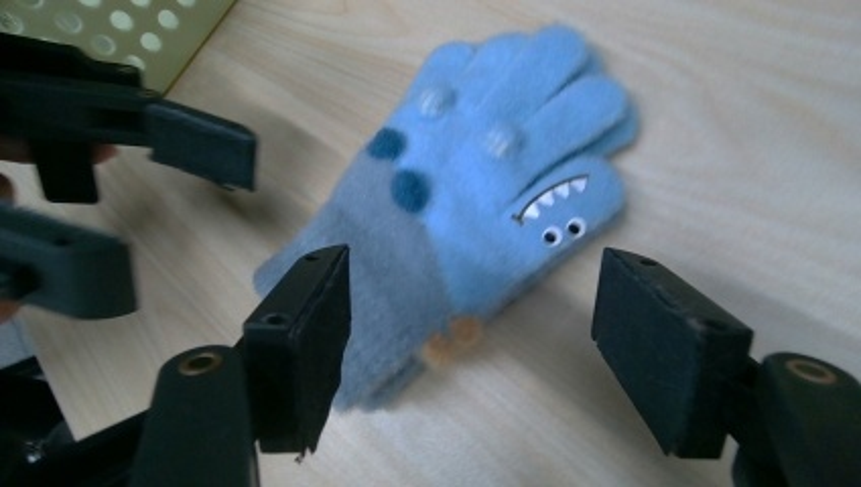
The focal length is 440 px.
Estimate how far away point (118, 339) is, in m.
0.211
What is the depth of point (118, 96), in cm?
14.8
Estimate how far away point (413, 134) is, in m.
0.149
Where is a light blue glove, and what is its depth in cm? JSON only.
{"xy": [476, 193], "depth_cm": 14.0}
